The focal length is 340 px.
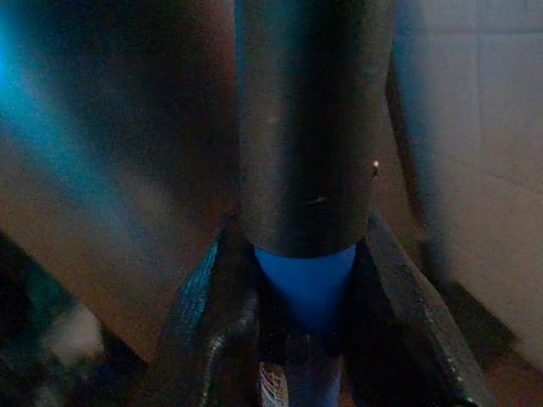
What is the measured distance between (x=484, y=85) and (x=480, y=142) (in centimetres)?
10.0

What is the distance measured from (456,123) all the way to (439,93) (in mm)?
58

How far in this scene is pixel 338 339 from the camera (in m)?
0.072

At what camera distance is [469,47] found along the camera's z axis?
48.9cm

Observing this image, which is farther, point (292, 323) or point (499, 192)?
point (499, 192)

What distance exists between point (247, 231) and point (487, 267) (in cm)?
80.8

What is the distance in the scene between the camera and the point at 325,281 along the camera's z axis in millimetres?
64

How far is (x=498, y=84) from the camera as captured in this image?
0.478 meters

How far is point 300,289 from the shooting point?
65 millimetres

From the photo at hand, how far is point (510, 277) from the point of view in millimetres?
667

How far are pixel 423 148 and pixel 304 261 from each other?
0.707m

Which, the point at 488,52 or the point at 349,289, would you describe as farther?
the point at 488,52

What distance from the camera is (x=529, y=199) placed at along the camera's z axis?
53.0 centimetres

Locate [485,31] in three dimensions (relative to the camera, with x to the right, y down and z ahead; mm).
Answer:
(284, -224, 456)

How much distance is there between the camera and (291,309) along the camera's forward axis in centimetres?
6.7

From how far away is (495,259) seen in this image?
26.72 inches

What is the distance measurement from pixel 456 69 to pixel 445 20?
7.4cm

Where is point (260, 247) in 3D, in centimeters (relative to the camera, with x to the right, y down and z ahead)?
(-0.2, 0.9, 6.3)

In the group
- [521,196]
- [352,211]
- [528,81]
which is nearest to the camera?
[352,211]

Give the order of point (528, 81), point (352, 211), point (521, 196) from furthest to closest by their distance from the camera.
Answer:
point (521, 196), point (528, 81), point (352, 211)

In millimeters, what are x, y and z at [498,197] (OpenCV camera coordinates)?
(385, -6, 584)

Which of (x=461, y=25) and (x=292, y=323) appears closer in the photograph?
(x=292, y=323)
